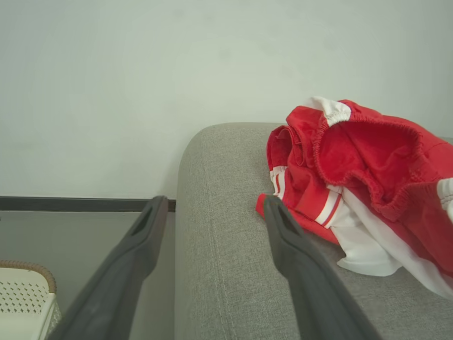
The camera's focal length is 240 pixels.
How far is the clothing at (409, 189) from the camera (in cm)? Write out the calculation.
Real span ≈ 12.8 cm
Opposite edges: (381, 275), (429, 132)
Apparent span = √((429 - 381)² + (275 - 132)²) = 151 px
Distance from the camera = focal length · real span / apparent span = 240 · 12.8 / 151 = 20.3 cm
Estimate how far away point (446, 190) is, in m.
0.155
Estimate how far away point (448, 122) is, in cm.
61.3
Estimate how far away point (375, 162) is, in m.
0.222
